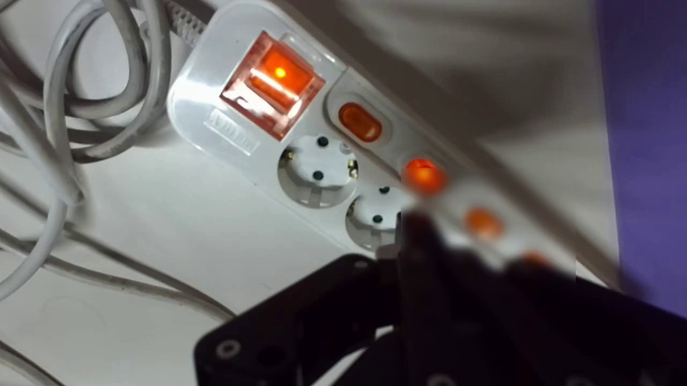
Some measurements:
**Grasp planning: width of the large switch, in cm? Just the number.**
3

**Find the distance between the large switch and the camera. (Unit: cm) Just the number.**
17

